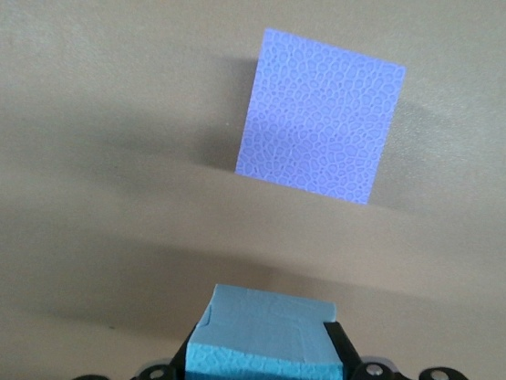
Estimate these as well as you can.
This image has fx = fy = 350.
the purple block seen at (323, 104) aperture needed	2 inches
